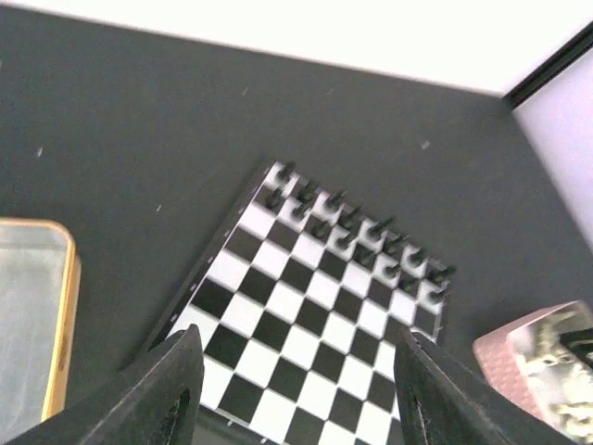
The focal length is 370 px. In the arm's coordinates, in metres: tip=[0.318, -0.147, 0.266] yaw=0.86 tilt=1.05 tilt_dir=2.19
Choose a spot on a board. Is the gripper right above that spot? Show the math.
Board: at (299, 314)
Going straight down, the gripper lands at: (180, 413)
Gap right in the image ~ 0.096 m
Gap up in the image ~ 0.091 m
Image right, in the arm's axes = (cos(yaw), sin(yaw)) = (cos(0.86), sin(0.86)) = (0.652, 0.758)
Image up, in the arm's axes = (-sin(yaw), cos(yaw)) = (-0.758, 0.652)
Move = gap right * image right + gap up * image up = 0.096 * (0.652, 0.758) + 0.091 * (-0.758, 0.652) = (-0.006, 0.132) m
New position = tip + move = (0.318, -0.147) + (-0.006, 0.132) = (0.312, -0.015) m
Distance to move = sqrt((-0.006)**2 + 0.132**2) = 0.132 m
Lined up (within 0.02 m)? 0.132 >= 0.02, so no
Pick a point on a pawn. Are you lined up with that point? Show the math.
Pawn: at (345, 241)
Going straight down, the gripper lands at: (180, 413)
Gap right in the image ~ 0.144 m
Gap up in the image ~ 0.177 m
Image right, in the arm's axes = (cos(yaw), sin(yaw)) = (cos(0.86), sin(0.86)) = (0.652, 0.758)
Image up, in the arm's axes = (-sin(yaw), cos(yaw)) = (-0.758, 0.652)
Move = gap right * image right + gap up * image up = 0.144 * (0.652, 0.758) + 0.177 * (-0.758, 0.652) = (-0.040, 0.225) m
New position = tip + move = (0.318, -0.147) + (-0.040, 0.225) = (0.278, 0.078) m
Distance to move = sqrt((-0.040)**2 + 0.225**2) = 0.229 m
Lined up (within 0.02 m)? 0.229 >= 0.02, so no
